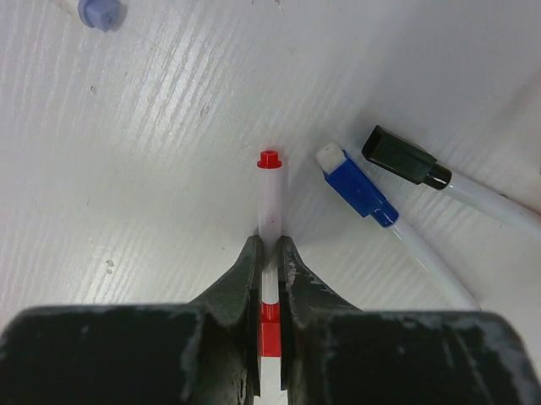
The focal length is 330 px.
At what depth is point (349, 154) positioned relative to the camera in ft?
0.425

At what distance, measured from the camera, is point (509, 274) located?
15.0cm

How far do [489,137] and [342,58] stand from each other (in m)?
0.064

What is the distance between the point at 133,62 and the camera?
118 mm

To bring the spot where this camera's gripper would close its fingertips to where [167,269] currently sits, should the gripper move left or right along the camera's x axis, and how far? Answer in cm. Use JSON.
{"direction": "left", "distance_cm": 4.9}

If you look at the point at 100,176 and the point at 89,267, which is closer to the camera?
the point at 100,176

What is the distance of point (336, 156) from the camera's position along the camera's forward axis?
121 mm

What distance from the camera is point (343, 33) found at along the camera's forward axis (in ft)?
0.366

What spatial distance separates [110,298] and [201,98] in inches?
4.47

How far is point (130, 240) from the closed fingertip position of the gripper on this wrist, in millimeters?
64

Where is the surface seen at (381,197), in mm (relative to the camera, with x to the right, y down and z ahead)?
(40, -2, 125)

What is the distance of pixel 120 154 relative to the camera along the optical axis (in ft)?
0.438

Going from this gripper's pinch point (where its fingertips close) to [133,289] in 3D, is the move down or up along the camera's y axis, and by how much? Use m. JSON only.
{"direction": "down", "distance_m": 0.025}

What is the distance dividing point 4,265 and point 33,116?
0.270 ft

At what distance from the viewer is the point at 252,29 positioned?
112 mm

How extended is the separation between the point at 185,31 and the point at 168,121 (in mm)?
33

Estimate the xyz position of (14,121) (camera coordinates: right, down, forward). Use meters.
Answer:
(-0.103, -0.032, 0.129)

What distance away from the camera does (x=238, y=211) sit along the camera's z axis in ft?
0.466

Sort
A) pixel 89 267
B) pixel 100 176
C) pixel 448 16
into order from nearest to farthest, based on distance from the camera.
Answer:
pixel 448 16
pixel 100 176
pixel 89 267

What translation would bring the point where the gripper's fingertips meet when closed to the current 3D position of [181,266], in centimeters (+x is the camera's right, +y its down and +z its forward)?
(-4.2, 1.1, 0.7)

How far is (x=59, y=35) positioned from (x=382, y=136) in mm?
119

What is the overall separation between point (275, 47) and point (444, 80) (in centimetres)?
6.1

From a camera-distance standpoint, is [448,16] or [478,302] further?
[478,302]

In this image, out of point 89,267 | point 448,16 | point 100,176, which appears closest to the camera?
point 448,16

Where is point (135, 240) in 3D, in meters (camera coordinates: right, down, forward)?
(-0.064, 0.018, 0.151)

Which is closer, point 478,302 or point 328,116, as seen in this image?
point 328,116

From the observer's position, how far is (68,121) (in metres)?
0.128
